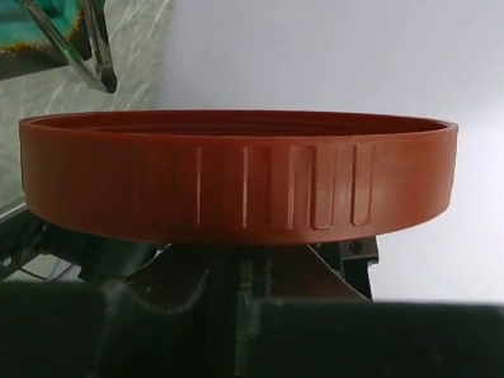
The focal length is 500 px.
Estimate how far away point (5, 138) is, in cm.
46.8
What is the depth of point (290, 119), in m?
0.187
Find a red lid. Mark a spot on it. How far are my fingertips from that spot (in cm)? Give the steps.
Where the fingertips would meet: pixel (252, 194), depth ≈ 14.9 cm
Red lid: pixel (168, 176), depth ≈ 8.8 cm
Forward = object depth - fingertip depth = 8.8 - 14.9 = -6.1 cm
Right of the fingertips ≈ -1.3 cm
Down from the fingertips ≈ -1.0 cm
Straight-line distance = sqrt(forward^2 + right^2 + down^2) = sqrt((-6.1)^2 + (-1.3)^2 + (-1.0)^2) = 6.3 cm
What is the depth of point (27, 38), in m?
0.424
